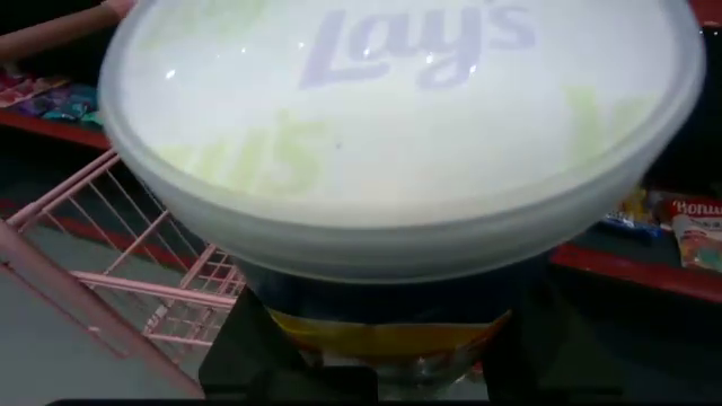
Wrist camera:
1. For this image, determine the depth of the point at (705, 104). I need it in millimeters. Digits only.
724
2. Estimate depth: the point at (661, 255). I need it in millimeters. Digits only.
658
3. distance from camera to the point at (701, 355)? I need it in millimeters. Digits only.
965
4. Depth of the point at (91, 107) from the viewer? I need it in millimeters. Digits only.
1117
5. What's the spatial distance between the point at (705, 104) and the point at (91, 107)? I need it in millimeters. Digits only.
1555
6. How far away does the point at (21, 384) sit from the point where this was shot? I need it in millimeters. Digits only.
1029
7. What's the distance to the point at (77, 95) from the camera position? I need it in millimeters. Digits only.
1182
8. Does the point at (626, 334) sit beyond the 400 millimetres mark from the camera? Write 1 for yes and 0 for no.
1
